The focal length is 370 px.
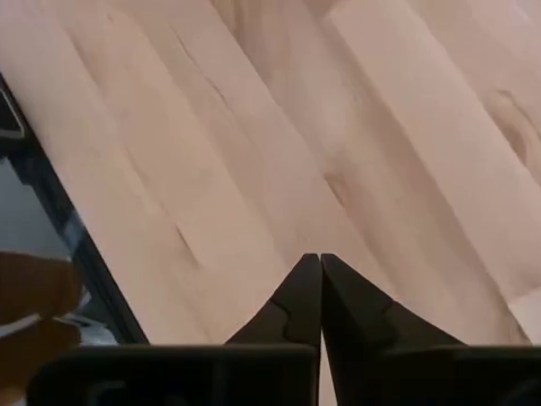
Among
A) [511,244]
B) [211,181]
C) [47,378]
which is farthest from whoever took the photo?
[211,181]

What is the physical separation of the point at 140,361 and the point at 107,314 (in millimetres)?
228

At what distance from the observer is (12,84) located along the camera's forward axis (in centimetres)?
25.9

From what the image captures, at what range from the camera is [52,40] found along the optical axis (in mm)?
252

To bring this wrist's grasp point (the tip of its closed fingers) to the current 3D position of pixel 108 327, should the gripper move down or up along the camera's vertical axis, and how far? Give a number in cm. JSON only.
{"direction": "down", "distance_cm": 6.0}

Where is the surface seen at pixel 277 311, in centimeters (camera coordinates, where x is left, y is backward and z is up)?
(-0.1, -6.9, -2.1)

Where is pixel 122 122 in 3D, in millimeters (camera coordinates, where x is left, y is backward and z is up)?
(95, -239, 52)

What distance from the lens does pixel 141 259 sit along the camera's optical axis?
9.21 inches

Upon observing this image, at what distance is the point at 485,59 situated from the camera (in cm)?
18.9

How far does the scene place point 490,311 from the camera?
7.38 inches

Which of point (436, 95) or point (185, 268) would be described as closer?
point (436, 95)

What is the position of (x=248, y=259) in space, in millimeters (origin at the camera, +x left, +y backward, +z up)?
(13, -218, -34)

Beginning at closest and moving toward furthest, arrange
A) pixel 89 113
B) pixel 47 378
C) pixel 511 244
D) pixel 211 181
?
pixel 47 378 → pixel 511 244 → pixel 211 181 → pixel 89 113

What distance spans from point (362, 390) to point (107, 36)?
10.13 inches

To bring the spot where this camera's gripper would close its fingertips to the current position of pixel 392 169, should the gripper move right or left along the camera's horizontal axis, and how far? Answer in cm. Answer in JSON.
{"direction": "right", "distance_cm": 5.2}

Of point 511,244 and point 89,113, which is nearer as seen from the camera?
point 511,244

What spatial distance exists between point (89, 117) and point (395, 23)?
198 millimetres

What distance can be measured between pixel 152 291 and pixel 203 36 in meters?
0.161

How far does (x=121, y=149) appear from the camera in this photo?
239 millimetres

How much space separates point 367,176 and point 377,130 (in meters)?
0.026

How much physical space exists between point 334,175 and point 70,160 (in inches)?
6.86

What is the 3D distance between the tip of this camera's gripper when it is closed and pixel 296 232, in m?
0.103

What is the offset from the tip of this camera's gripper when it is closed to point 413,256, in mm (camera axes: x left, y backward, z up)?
(-62, -88, -10)

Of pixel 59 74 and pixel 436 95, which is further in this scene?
pixel 59 74

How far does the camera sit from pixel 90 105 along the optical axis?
0.245 m

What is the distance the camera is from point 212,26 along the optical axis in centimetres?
22.4

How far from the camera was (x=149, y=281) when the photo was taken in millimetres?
232
